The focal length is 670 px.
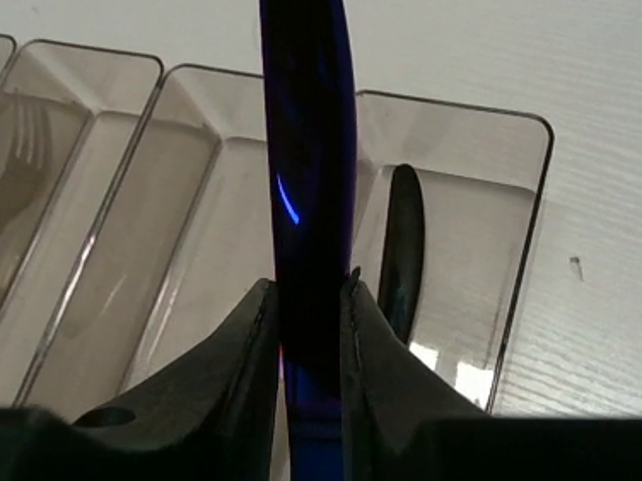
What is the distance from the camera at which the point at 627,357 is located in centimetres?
24.9

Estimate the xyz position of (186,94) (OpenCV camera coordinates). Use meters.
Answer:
(-0.058, -0.063, 0.288)

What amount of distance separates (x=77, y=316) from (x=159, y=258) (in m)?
0.055

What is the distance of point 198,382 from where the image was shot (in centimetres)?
9.0

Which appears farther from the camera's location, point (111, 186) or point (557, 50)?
point (557, 50)

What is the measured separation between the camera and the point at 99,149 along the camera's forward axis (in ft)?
1.133

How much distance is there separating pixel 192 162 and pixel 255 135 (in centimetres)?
3.2

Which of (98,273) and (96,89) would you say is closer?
(98,273)

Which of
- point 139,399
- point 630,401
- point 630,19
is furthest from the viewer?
point 630,19

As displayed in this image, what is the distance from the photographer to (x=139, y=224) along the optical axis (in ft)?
0.921

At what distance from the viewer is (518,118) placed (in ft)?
0.741

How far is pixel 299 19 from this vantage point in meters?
0.116

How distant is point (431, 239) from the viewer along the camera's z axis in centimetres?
28.4

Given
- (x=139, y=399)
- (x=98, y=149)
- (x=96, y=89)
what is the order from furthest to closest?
(x=98, y=149)
(x=96, y=89)
(x=139, y=399)

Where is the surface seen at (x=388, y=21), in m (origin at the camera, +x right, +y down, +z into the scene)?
(0.034, -0.110, 0.330)

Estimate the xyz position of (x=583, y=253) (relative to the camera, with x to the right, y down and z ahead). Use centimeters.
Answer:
(10.6, 0.5, 26.6)

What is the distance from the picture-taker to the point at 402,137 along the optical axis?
0.271 m

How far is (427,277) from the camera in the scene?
0.278 m

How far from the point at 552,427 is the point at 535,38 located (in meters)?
0.305

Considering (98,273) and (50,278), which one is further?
(50,278)

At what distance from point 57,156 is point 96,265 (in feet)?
0.356

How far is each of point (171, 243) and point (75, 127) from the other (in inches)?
3.47

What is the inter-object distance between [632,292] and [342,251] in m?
0.174
